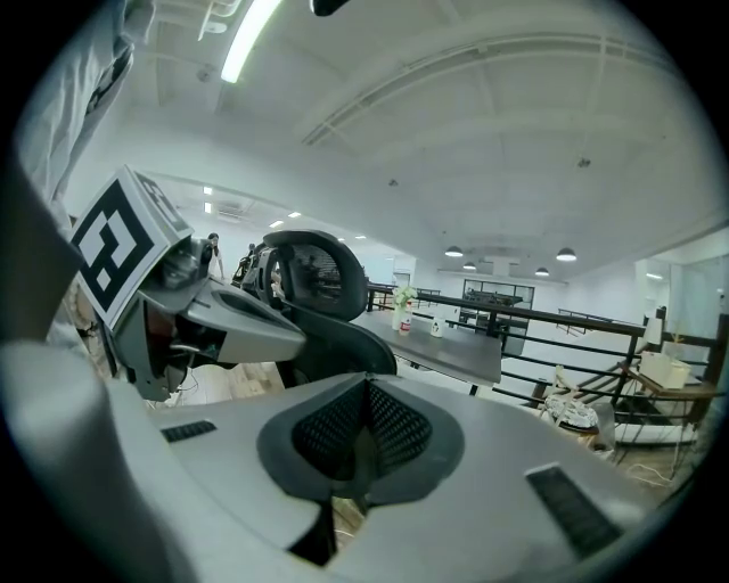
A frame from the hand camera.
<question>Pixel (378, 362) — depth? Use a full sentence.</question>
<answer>The camera sees pixel (378, 362) at a depth of 0.23 metres.</answer>
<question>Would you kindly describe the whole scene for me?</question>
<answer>This is a wide fisheye view of a bright indoor space with white walls and a white ceiling, with grey and black gripper parts filling the foreground. Beyond them are a table with flowers and a few small containers on it, and a dark railing. A person can be seen in the background on the left, and lamps hang from the ceiling further away.</answer>
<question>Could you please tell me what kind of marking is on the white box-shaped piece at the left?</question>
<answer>A black-and-white square marker pattern</answer>
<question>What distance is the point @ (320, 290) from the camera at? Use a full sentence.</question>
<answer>Relative to the camera, the point @ (320, 290) sits at a depth of 0.33 metres.</answer>
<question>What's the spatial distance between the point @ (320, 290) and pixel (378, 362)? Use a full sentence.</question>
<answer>The real-world distance between the point @ (320, 290) and pixel (378, 362) is approximately 0.17 metres.</answer>
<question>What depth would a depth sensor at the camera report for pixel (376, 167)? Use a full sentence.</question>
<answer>The camera depth at pixel (376, 167) is 3.02 metres.</answer>
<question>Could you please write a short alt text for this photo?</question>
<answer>A fisheye view from a gripper in a bright, white-walled indoor space with a table beside a dark railing.</answer>
